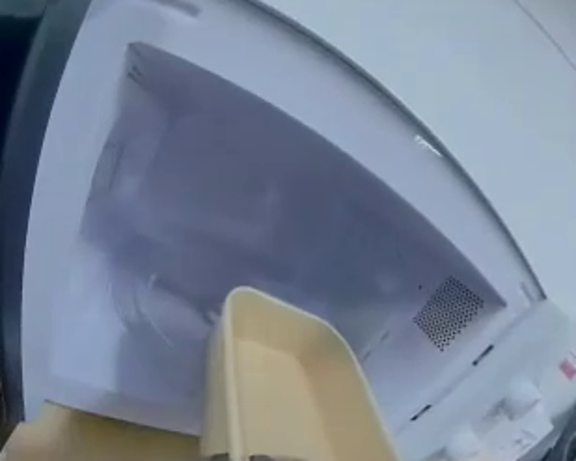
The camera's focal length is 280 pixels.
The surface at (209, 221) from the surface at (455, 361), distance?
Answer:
~33.0 cm
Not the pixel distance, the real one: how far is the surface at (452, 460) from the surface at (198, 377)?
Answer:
26.9 cm or so.
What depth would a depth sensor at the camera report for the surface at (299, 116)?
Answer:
It's about 11.4 cm away.
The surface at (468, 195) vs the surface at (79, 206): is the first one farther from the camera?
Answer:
yes
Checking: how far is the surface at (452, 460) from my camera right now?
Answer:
The camera is 20.8 cm from the surface at (452, 460).
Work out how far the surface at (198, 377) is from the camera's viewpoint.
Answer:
Around 18.0 cm.
